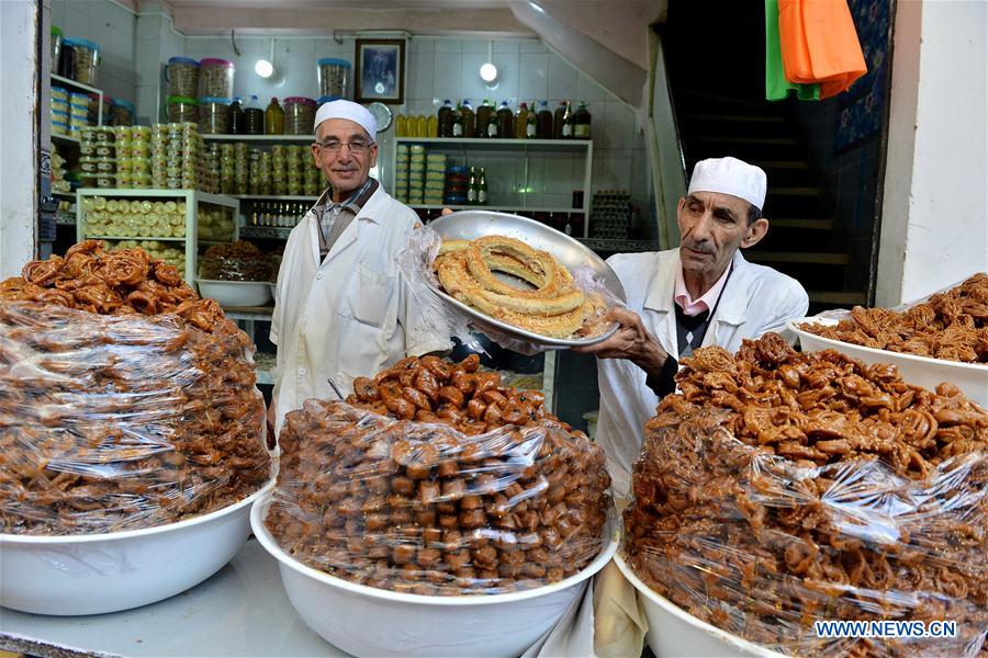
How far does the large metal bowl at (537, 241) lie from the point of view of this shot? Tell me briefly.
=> Close to 160 cm.
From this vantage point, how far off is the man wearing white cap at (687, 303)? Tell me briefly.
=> Roughly 187 cm from the viewpoint.
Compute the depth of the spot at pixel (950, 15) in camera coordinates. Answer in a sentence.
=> Its depth is about 186 cm.
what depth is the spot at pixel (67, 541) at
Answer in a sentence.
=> That's 108 cm.
